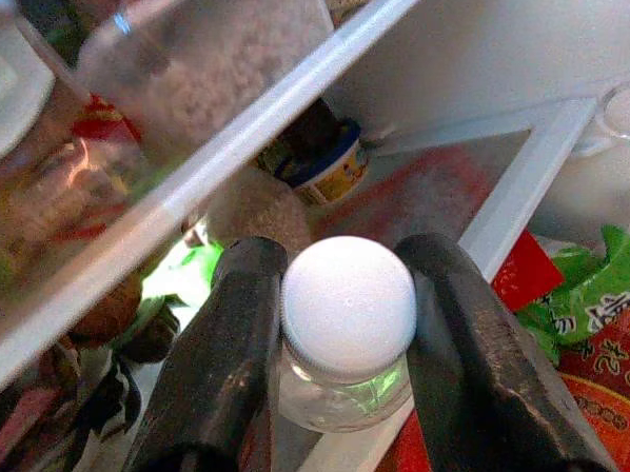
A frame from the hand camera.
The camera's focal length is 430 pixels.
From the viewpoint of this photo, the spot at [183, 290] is 15.3 in away.
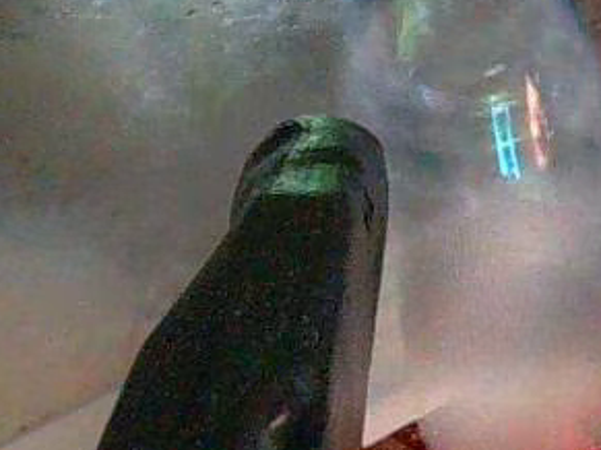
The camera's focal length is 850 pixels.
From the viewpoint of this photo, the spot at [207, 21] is 10.1 in away.
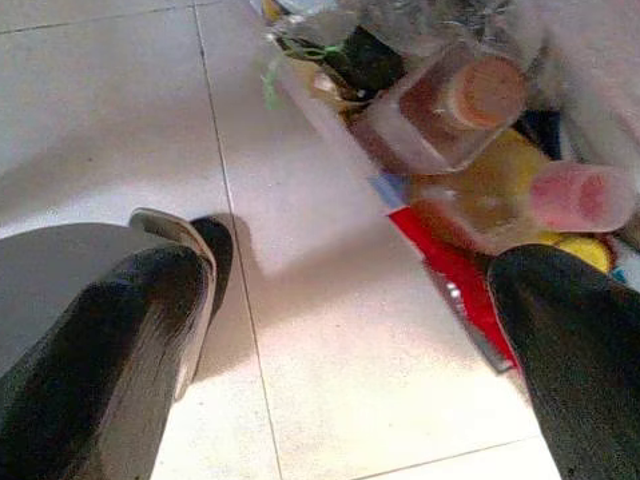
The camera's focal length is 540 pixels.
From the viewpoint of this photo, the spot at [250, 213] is 23.8 in away.
